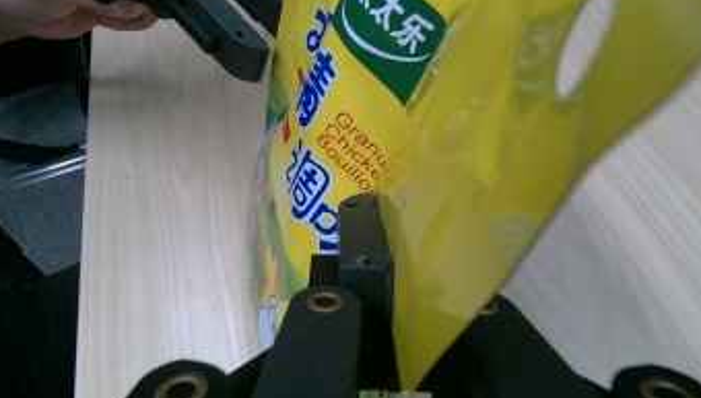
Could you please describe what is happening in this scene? A black gripper is holding a bright packet of granulated chicken bouillon with Chinese lettering above a light wood-grain surface. At the upper left, part of a person's hand is visible beside another black object. A dark grey floor can be seen past the edge of the surface on the left.
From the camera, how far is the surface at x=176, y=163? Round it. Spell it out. twenty-eight centimetres
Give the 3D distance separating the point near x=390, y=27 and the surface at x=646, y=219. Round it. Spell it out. nineteen centimetres
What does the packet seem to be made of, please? Flexible, glossy plastic film
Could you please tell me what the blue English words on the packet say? The English words are actually red, and they appear to read "Granulated Chicken Bouillon", though partly cut off.
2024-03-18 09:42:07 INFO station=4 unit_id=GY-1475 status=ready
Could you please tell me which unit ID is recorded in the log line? GY-1475
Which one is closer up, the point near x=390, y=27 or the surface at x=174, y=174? the point near x=390, y=27
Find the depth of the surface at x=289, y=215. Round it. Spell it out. fourteen centimetres
